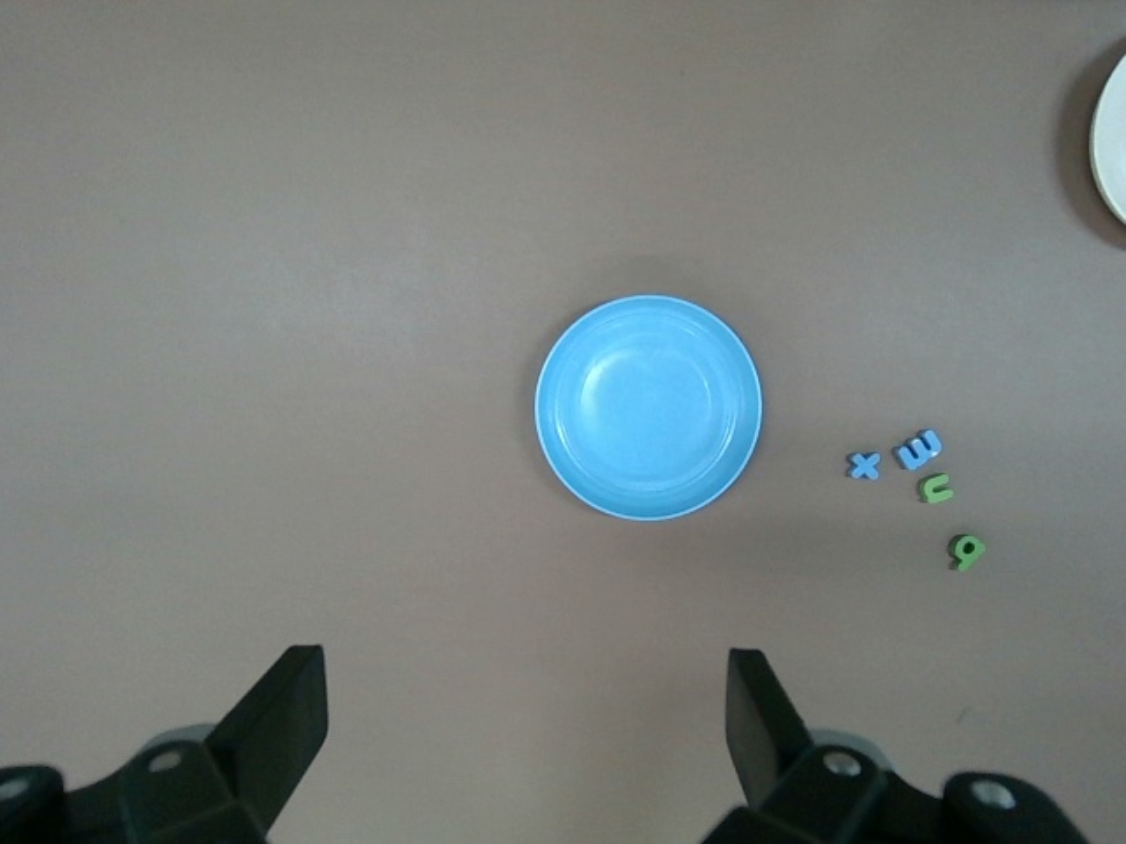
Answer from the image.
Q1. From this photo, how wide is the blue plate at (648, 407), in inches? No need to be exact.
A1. My estimate is 8 in.

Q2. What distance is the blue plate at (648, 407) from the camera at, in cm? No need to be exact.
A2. The blue plate at (648, 407) sits about 62 cm away.

